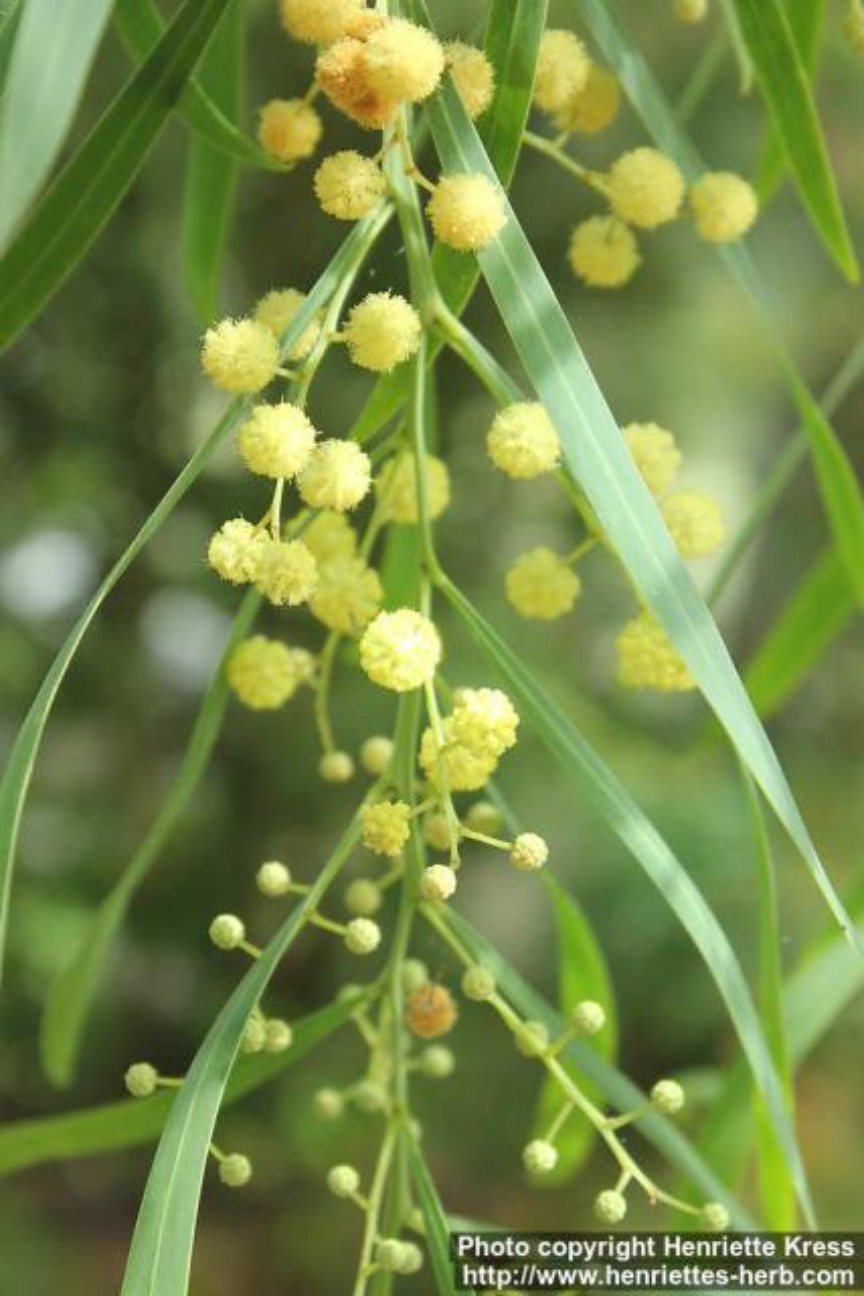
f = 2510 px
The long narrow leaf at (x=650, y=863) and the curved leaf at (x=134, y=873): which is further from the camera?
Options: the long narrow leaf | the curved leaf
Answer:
the curved leaf
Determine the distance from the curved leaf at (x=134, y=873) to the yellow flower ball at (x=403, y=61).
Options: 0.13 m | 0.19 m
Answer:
0.13 m
